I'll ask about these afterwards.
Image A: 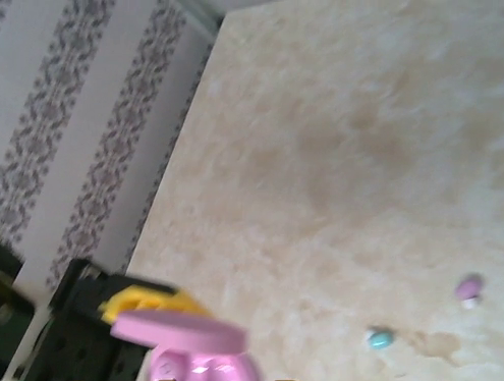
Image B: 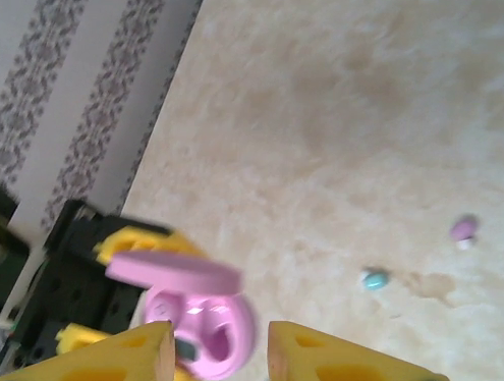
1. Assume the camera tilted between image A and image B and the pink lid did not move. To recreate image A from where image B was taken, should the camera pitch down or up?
up
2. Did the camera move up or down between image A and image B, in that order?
down
